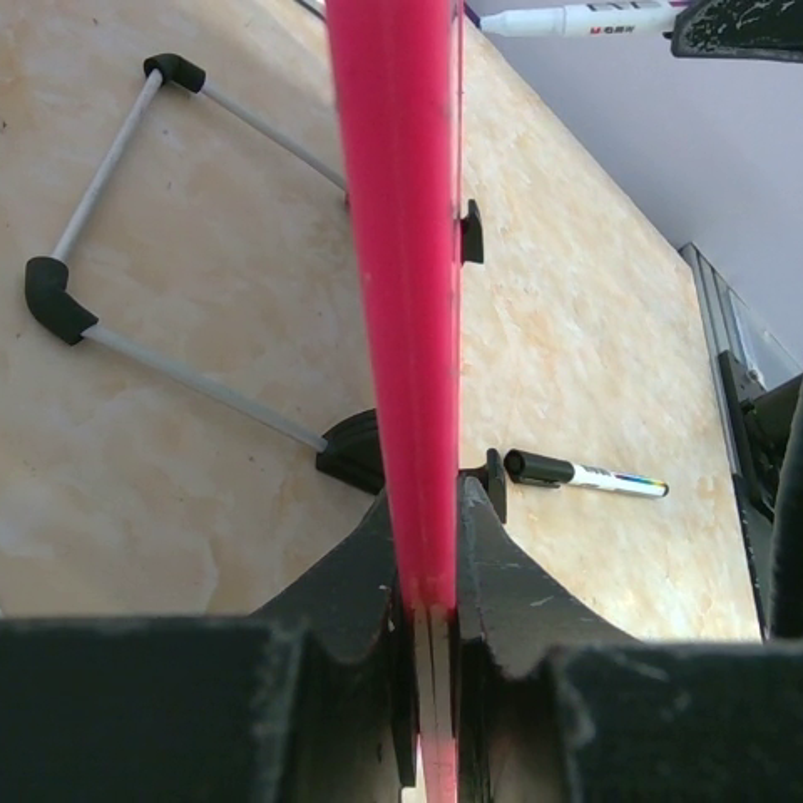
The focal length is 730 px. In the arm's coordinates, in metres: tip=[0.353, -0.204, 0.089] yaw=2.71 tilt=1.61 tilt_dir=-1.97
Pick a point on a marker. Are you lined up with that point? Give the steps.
Marker: at (536, 469)
Where the gripper would land if it went straight down: (253, 624)
Offset right in the picture ~ 0.122 m
Offset up in the picture ~ 0.113 m
Picture right, in the arm's axes = (cos(yaw), sin(yaw)) = (cos(2.71), sin(2.71)) = (-0.908, 0.418)
Picture up, in the arm's axes = (-sin(yaw), cos(yaw)) = (-0.418, -0.908)
Move = offset right * picture right + offset up * picture up = 0.122 * (-0.908, 0.418) + 0.113 * (-0.418, -0.908) = (-0.158, -0.052) m
New position = tip + move = (0.353, -0.204) + (-0.158, -0.052) = (0.195, -0.256) m
Distance to move = sqrt((-0.158)**2 + (-0.052)**2) = 0.166 m
Lined up (within 0.02 m)? 0.166 >= 0.02, so no
